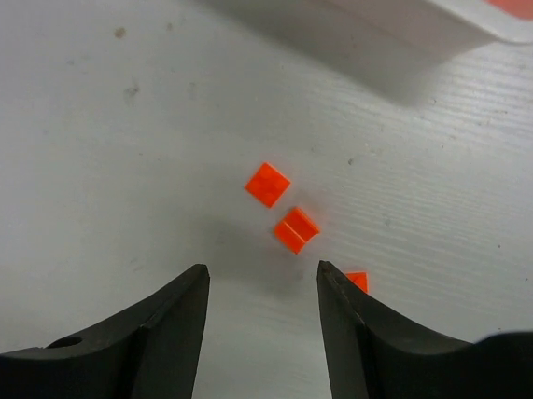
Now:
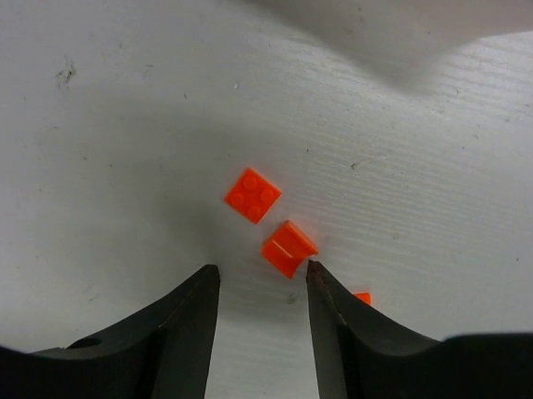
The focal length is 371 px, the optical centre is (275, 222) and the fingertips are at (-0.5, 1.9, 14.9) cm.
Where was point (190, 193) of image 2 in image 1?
[219, 181]
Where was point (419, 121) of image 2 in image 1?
[404, 125]
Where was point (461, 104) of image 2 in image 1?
[439, 111]
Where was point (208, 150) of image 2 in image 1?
[234, 147]
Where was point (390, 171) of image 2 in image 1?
[381, 166]
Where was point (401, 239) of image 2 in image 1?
[393, 224]
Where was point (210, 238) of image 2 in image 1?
[232, 218]
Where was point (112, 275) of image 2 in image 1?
[153, 248]
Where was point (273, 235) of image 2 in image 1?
[284, 218]
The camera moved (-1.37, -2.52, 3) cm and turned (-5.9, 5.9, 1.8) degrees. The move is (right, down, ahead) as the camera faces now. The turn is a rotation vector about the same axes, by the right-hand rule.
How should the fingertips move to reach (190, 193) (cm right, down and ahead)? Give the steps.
Match in image 1: (219, 181)
Lens distortion: small
With the camera's turn undone = (219, 181) rotated by (5.9, -5.9, -1.8) degrees = (176, 143)
Disparity in y = 143 - 193 = -50 px
Pixels from centre = 143 - 222 = -79 px
Depth = (focal length · move down - pixels from centre · move ahead) / disparity = (371 · (-2.52) - (-79) · 3) / (-50) = (-934.92 - (-237)) / (-50) = -697.92 / (-50) = 14.0 cm
Right of the camera = (x - centre x) · depth / focal length = (190 - 275) · 14.0 / 371 = -3.2 cm
Down from the camera = (y - centre y) · depth / focal length = (193 - 222) · 14.0 / 371 = -1.1 cm
From the fingertips = (right, down, depth) - fingertips = (-3.2, -1.1, 14.0) - (-0.5, 1.9, 14.9) = (-2.7, -3.0, -0.9) cm
Is that point where the fingertips would close? no
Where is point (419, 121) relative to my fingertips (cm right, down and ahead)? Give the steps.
Match in image 1: (404, 125)
Lens distortion: small
With the camera's turn undone = (404, 125) rotated by (5.9, -5.9, -1.8) degrees = (362, 83)
Disparity in x = 362 - 419 = -57 px
Pixels from centre = 362 - 275 = 87 px
Depth = (focal length · move right - pixels from centre · move ahead) / disparity = (371 · (-1.37) - 87 · 3) / (-57) = (-508.27 - 261) / (-57) = -769.27 / (-57) = 13.5 cm
Right of the camera = (x - centre x) · depth / focal length = (419 - 275) · 13.5 / 371 = 5.2 cm
Down from the camera = (y - centre y) · depth / focal length = (121 - 222) · 13.5 / 371 = -3.7 cm
From the fingertips = (right, down, depth) - fingertips = (5.2, -3.7, 13.5) - (-0.5, 1.9, 14.9) = (5.7, -5.6, -1.4) cm
Is that point where the fingertips would close? no
